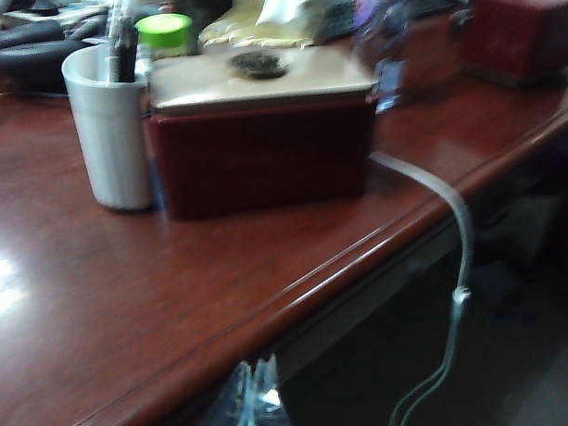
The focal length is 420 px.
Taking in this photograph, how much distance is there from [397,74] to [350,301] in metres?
0.282

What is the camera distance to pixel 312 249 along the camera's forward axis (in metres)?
0.298

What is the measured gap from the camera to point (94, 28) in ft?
2.019

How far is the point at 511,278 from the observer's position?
1.304 meters

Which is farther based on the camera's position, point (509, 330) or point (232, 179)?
point (509, 330)

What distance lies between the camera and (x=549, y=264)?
4.453 ft

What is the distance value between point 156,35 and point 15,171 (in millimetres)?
195

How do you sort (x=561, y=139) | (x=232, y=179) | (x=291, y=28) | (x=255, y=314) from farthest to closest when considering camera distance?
(x=561, y=139), (x=291, y=28), (x=232, y=179), (x=255, y=314)

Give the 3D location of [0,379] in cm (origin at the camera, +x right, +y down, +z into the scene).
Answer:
(-14.6, 8.6, 21.9)

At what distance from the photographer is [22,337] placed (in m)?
0.239

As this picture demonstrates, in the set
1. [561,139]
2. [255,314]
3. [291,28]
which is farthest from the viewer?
[561,139]

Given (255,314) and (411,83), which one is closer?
(255,314)

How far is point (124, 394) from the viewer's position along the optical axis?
21.4cm

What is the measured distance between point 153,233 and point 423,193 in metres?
0.221

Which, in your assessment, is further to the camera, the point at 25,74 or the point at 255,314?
the point at 25,74

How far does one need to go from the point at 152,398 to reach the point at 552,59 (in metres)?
0.577

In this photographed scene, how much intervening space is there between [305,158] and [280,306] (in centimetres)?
11.3

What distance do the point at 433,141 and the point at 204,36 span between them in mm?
244

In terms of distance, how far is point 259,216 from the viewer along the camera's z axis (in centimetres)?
32.6

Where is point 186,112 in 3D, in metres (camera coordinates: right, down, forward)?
(-0.063, -0.065, 0.272)

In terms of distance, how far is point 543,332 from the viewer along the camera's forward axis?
115.3cm

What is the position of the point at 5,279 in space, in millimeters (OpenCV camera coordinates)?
(-178, 42, 272)

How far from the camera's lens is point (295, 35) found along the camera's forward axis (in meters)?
0.388
